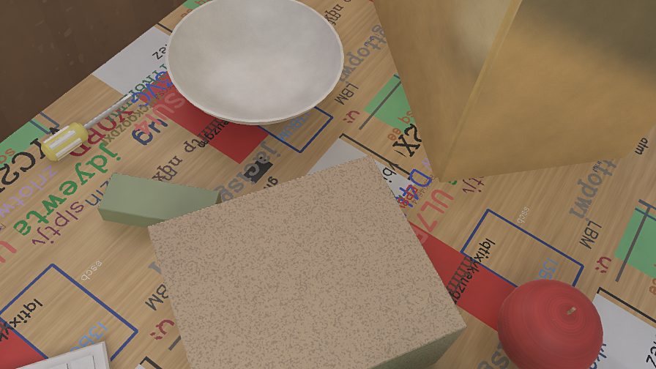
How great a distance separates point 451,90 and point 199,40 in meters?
0.282

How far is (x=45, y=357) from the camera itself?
45.6 cm

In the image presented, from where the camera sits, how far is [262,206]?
1.422 ft

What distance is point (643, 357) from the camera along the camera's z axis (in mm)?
494

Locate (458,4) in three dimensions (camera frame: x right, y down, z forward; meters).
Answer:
(0.106, -0.146, 0.470)

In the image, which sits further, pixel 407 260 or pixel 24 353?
pixel 24 353

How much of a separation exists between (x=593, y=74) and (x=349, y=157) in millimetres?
232

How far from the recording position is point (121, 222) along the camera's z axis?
520 millimetres

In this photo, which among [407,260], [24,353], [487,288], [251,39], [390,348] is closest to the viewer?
[390,348]

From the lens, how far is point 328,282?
405 millimetres

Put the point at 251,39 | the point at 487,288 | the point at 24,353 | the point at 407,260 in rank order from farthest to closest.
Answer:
1. the point at 251,39
2. the point at 487,288
3. the point at 24,353
4. the point at 407,260

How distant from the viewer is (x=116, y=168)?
1.816 feet

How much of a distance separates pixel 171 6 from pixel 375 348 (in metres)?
0.870

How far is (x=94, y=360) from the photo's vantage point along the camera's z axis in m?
0.445

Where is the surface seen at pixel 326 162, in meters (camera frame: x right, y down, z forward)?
(-0.002, -0.022, 0.576)

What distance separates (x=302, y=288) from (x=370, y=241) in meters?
0.062

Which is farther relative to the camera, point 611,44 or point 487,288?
point 487,288

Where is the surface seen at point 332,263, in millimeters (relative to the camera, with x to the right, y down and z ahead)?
(3, 56, 413)

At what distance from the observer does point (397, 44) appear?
635mm

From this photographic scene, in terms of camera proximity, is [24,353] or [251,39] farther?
[251,39]

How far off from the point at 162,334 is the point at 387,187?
21.9 centimetres

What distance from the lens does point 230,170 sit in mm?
562

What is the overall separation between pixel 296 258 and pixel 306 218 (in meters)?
0.034
